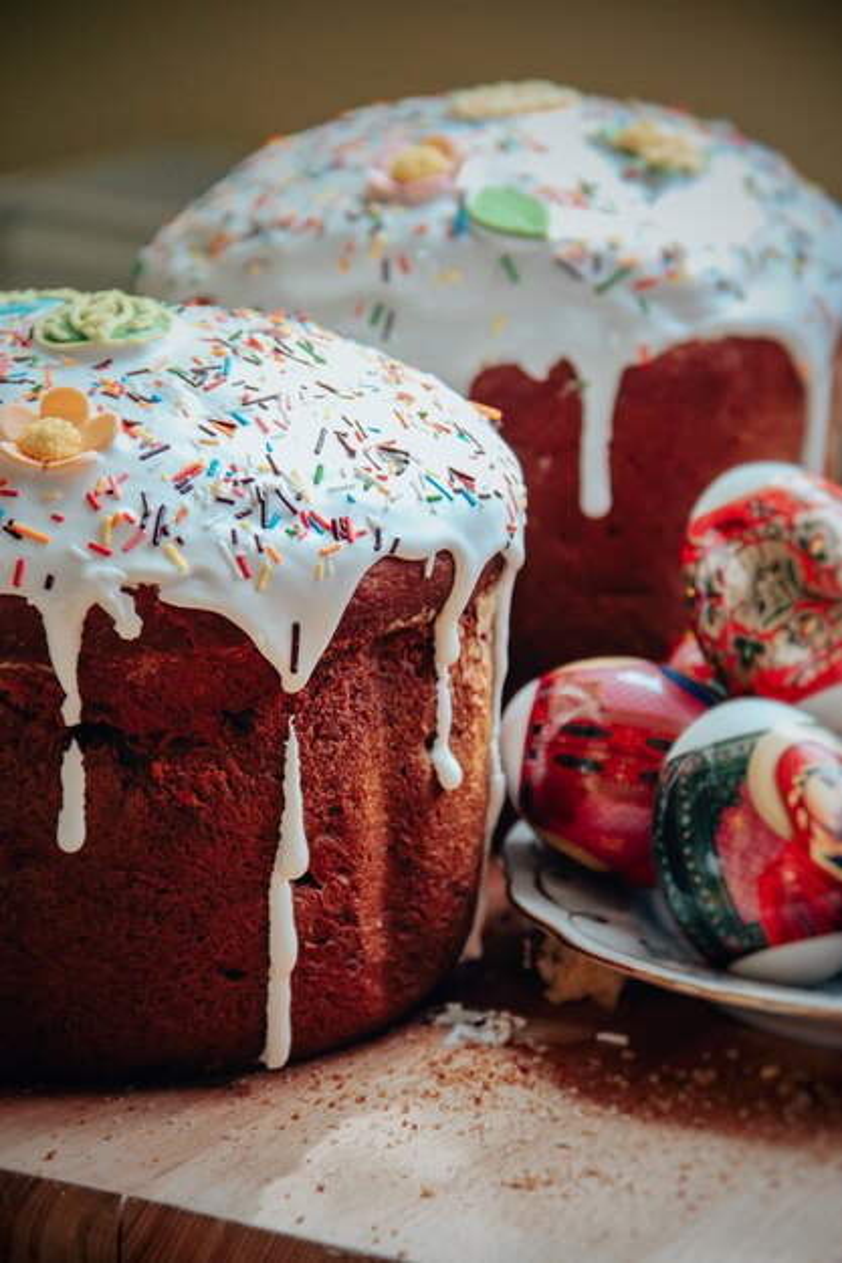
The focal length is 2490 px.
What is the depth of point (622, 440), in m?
0.594
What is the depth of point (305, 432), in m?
0.473
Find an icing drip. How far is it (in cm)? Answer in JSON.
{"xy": [495, 739], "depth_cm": 52.4}
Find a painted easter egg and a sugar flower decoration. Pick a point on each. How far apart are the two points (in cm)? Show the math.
Painted easter egg: at (596, 755), depth ≈ 52.5 cm
Sugar flower decoration: at (101, 321), depth ≈ 49.2 cm
Difference across the image ≈ 13.3 cm
Depth difference = 52.5 - 49.2 = 3.3 cm
Straight-line distance = sqrt(difference across the image^2 + depth difference^2) = sqrt(13.3^2 + 3.3^2) = 13.7 cm
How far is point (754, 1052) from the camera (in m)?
0.490
